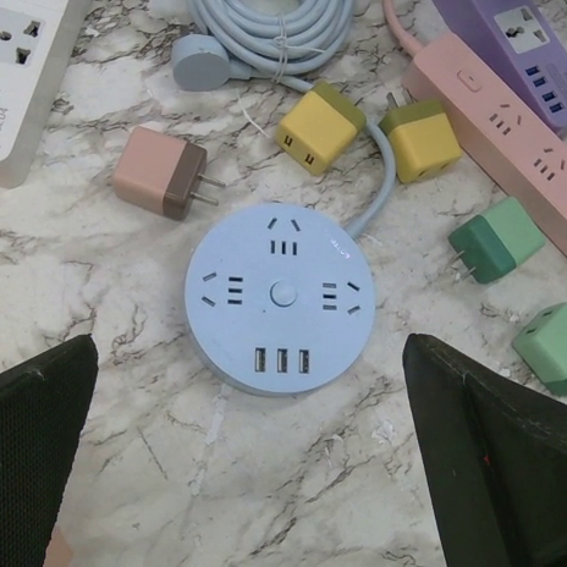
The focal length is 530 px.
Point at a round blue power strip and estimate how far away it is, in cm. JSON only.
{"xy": [280, 291], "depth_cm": 29.2}
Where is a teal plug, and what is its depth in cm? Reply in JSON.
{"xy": [563, 350], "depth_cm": 32.1}
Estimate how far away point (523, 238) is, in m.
0.335
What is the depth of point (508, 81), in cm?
37.2
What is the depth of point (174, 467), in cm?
28.6
